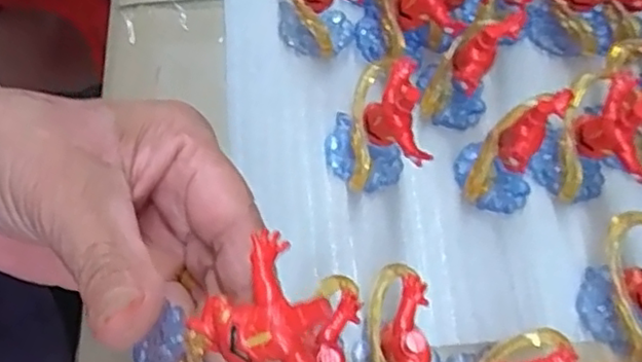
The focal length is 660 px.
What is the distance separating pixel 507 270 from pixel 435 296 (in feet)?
0.108

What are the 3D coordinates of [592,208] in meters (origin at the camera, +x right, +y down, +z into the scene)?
(0.115, 0.012, 0.297)

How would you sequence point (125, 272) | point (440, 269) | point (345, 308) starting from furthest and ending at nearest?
point (440, 269) → point (345, 308) → point (125, 272)

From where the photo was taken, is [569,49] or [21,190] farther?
[569,49]

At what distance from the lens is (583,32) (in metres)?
0.315

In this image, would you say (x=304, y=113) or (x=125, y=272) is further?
(x=304, y=113)

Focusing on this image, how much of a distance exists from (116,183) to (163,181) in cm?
1.7

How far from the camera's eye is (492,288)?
0.925 ft

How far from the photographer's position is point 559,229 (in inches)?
11.62

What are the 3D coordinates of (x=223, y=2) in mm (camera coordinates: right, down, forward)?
(-49, -89, 324)

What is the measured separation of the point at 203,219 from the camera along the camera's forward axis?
0.200 m

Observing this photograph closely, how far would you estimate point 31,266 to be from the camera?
21.8cm

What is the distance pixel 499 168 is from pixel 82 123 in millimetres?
178

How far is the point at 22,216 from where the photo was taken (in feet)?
0.612

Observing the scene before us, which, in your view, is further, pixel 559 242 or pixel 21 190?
pixel 559 242

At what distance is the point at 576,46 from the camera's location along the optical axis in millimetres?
320

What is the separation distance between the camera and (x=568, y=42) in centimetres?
32.1

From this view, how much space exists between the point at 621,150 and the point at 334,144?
11.3 cm

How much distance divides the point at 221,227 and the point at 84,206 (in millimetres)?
41

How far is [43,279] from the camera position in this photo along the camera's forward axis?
0.734 feet

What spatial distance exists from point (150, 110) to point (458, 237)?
147mm

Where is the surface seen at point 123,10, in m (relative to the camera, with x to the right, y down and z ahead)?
(-0.100, -0.086, 0.327)

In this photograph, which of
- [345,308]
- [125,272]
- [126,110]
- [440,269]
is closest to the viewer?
[125,272]
